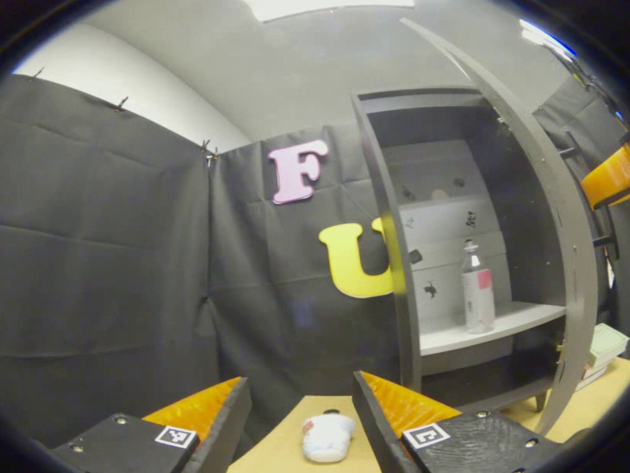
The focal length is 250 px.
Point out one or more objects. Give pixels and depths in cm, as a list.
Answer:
- cabinet (466,227): 68.9 cm
- pale shelf (488,327): 39.3 cm
- bottle (478,289): 40.9 cm

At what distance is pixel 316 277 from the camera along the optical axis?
3.174ft

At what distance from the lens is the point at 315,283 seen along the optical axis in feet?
3.16

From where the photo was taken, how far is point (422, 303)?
2.223 ft

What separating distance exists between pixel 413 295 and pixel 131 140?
127.2cm

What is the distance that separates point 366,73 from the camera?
205.4 centimetres

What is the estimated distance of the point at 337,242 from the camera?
3.241ft

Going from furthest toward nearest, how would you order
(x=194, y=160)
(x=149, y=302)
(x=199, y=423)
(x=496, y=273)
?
(x=194, y=160) → (x=149, y=302) → (x=496, y=273) → (x=199, y=423)

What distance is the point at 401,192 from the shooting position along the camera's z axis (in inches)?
30.70

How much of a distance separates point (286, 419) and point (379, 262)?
762 mm

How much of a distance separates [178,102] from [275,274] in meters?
2.14

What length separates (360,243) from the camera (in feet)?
3.17

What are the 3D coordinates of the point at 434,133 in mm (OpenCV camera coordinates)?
(397, -389, 688)

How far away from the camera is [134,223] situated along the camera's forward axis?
2.594ft

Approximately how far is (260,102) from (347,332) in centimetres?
282.6

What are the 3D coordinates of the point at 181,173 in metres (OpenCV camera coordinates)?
(-0.699, -0.394, 1.141)

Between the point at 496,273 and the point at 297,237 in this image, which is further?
the point at 297,237

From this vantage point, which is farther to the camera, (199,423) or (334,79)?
(334,79)
